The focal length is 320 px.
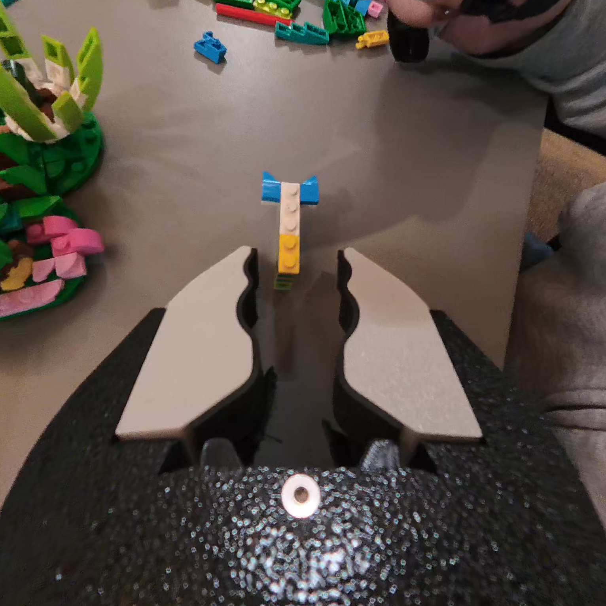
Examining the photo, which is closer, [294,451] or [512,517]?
[512,517]

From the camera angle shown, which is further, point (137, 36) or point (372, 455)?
point (137, 36)

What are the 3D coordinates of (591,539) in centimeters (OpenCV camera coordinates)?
(4.4, 3.5, 5.3)

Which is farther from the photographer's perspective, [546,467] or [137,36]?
[137,36]

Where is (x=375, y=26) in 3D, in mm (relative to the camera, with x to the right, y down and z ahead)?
(48, -186, 197)

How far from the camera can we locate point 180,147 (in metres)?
0.154

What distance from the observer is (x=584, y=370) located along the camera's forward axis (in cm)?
14.3

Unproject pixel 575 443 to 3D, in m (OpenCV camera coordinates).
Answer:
(0.105, 0.053, 0.132)

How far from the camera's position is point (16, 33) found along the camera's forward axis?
0.109m

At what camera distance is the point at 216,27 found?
6.87 inches

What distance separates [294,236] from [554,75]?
220mm

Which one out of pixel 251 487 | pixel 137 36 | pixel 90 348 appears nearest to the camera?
pixel 251 487

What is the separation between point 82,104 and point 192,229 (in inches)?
2.57

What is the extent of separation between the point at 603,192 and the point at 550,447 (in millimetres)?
200

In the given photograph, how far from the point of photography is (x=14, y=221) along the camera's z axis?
11.0cm

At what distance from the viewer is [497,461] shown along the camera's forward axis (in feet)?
0.202

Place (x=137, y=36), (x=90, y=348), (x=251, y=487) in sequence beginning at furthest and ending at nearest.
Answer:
(x=137, y=36)
(x=90, y=348)
(x=251, y=487)

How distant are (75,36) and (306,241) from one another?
170mm

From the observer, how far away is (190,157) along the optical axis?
0.506ft

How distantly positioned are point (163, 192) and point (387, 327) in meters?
0.124

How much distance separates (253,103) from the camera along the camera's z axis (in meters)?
0.167

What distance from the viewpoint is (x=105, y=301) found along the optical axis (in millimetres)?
133
